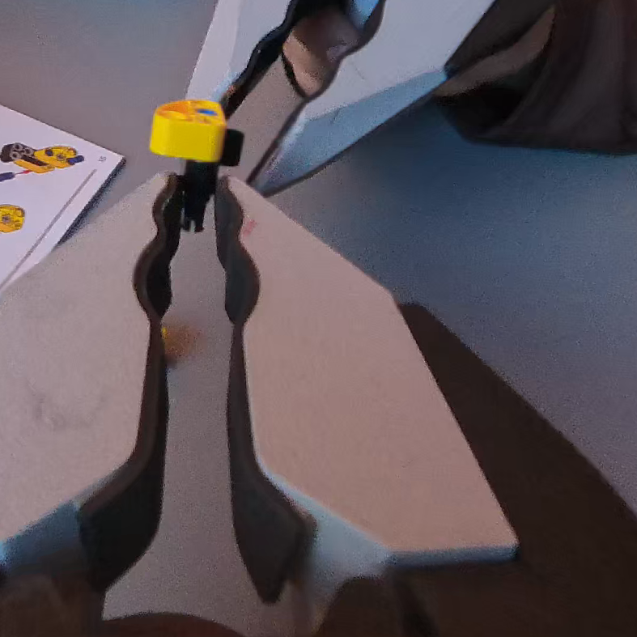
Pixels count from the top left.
Measured in 3D, the distance from the surface at (100, 234) to the small lego assembly at pixel (184, 132) is 36 millimeters.
Measured in 3D, the distance from the surface at (593, 440) to the surface at (551, 91) is 155 millimeters.
Measured in 3D, the distance from the surface at (630, 364) to the surface at (440, 354) is 197 millimeters.
Measured in 3D, the distance from the surface at (137, 523) to the surface at (579, 549) is 45 millimeters.
